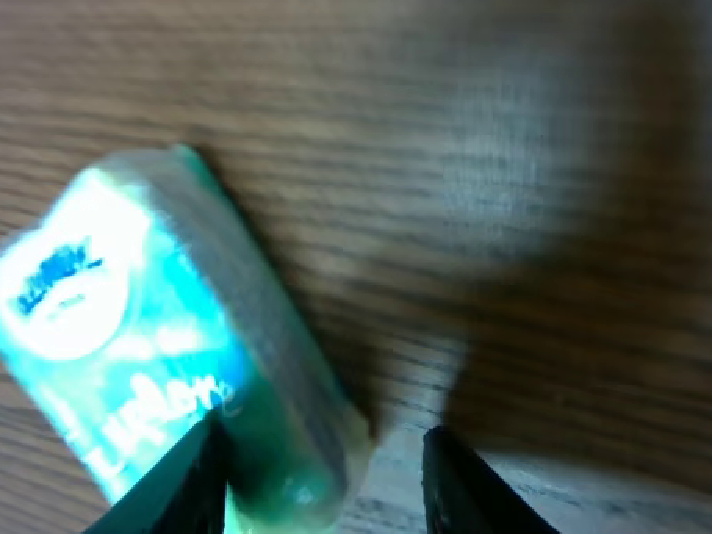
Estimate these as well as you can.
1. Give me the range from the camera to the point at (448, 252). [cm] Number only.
9
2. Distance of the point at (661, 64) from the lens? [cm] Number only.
7
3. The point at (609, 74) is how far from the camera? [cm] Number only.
7
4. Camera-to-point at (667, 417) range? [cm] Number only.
8
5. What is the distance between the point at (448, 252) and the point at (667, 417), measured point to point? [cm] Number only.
4
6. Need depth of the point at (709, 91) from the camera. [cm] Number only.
7
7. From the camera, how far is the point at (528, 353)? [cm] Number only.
9
